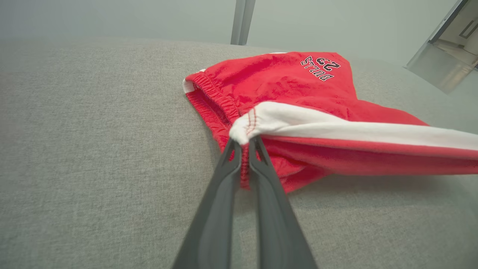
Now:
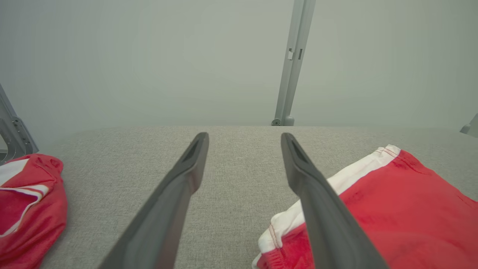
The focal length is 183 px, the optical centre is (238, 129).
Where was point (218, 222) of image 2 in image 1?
[149, 111]
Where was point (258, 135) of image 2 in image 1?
[204, 46]
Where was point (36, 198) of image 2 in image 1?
out of view
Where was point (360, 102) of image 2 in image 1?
[315, 33]
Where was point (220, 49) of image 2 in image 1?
out of view
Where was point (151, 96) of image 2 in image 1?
[77, 9]
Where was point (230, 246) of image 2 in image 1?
[161, 129]
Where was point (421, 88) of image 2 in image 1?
[372, 23]
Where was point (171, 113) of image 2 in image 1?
[108, 33]
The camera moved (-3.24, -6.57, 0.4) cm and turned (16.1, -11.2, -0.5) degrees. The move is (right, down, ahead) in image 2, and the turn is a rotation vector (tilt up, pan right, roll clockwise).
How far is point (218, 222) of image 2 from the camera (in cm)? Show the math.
In image 1: (149, 111)
Lens distortion: small
Corrected for the turn = (149, 111) rotated by (-16.1, 11.2, 0.5) degrees = (189, 162)
Disparity in y = 162 - 222 = -60 px
Pixels from centre = 162 - 129 = 33 px
Depth = (focal length × move down - pixels from centre × move ahead) / disparity = (183 × (-6.57) - 33 × 0.4) / (-60) = (-1202.31 - 13.2) / (-60) = -1215.51 / (-60) = 20.3 cm
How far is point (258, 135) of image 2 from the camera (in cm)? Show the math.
In image 1: (204, 46)
Lens distortion: small
Corrected for the turn = (204, 46) rotated by (-16.1, 11.2, 0.5) degrees = (242, 103)
Disparity in y = 103 - 135 = -32 px
Pixels from centre = 103 - 129 = -26 px
Depth = (focal length × move down - pixels from centre × move ahead) / disparity = (183 × (-6.57) - (-26) × 0.4) / (-32) = (-1202.31 - (-10.4)) / (-32) = -1191.91 / (-32) = 37.2 cm
